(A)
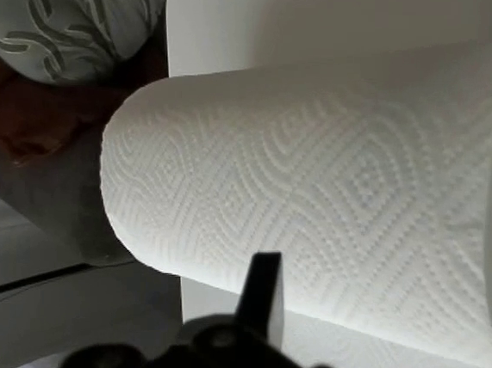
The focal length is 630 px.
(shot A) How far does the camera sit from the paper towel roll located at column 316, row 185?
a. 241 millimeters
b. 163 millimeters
a. 241 millimeters
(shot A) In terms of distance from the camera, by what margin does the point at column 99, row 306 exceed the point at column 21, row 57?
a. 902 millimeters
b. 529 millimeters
b. 529 millimeters
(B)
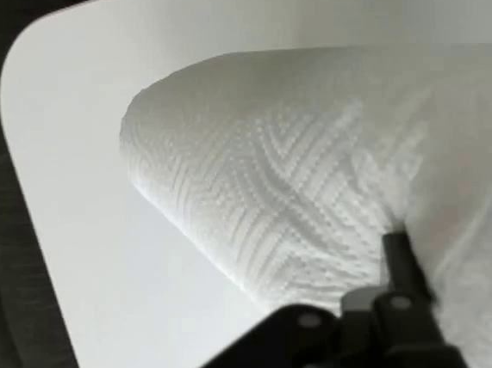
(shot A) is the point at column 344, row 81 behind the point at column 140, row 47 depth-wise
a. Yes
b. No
b. No
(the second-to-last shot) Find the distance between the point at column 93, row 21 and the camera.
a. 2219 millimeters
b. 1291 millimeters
b. 1291 millimeters
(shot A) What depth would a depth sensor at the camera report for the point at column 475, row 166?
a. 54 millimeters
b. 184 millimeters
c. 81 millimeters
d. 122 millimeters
b. 184 millimeters
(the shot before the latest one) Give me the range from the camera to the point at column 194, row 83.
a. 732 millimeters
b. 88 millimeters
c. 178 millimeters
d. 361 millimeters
d. 361 millimeters
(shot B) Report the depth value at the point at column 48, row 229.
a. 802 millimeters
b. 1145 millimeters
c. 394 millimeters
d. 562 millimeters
d. 562 millimeters
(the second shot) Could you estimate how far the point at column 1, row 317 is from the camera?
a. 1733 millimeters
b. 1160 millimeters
b. 1160 millimeters
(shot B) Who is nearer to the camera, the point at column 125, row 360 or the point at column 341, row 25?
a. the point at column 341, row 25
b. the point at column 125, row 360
a. the point at column 341, row 25
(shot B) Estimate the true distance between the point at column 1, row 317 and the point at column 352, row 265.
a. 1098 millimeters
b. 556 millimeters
a. 1098 millimeters
